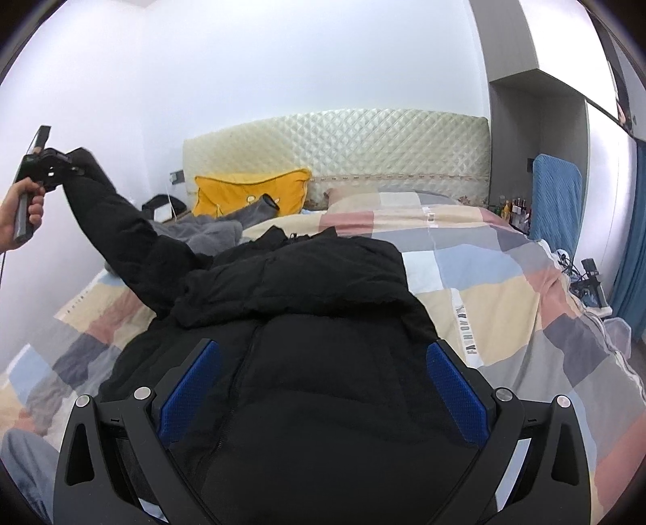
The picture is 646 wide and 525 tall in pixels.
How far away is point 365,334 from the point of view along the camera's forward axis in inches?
13.74

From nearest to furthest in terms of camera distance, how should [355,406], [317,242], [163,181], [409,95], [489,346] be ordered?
[355,406] < [489,346] < [317,242] < [409,95] < [163,181]

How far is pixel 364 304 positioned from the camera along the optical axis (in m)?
0.37

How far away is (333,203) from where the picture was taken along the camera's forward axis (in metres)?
1.04

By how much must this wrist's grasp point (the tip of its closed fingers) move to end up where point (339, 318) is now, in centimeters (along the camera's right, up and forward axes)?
(2.8, -3.8, 24.0)

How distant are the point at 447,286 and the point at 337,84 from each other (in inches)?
44.01

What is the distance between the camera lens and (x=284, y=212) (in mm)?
1018

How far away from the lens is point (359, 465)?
6.18 inches

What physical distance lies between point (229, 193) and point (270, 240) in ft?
2.15

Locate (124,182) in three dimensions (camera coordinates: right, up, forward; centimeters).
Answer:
(-131.3, 58.3, 120.2)

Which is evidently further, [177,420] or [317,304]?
[317,304]

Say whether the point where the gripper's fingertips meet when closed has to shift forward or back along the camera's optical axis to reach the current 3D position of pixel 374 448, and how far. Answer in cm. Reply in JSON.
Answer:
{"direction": "forward", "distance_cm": 4.8}

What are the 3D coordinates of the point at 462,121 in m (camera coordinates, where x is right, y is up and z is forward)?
(0.708, 0.734, 0.919)

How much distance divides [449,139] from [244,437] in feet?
4.35

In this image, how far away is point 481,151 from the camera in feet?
3.17

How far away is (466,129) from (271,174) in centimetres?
100.9

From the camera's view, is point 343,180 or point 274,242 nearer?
point 274,242

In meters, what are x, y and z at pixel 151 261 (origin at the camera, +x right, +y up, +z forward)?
(-0.316, 0.014, 0.386)

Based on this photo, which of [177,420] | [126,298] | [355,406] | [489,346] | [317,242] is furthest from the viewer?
[126,298]

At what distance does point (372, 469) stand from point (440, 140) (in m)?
1.27

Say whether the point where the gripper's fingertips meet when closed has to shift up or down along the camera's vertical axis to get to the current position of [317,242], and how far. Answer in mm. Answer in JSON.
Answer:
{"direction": "up", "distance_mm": 87}

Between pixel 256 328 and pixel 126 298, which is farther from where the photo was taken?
pixel 126 298

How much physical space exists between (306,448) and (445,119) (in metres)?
1.33

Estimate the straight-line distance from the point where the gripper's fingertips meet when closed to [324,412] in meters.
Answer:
0.14

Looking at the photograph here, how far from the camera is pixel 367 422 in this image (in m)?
0.21

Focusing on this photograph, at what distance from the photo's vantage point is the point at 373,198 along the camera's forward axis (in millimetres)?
971

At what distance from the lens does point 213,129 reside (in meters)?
1.19
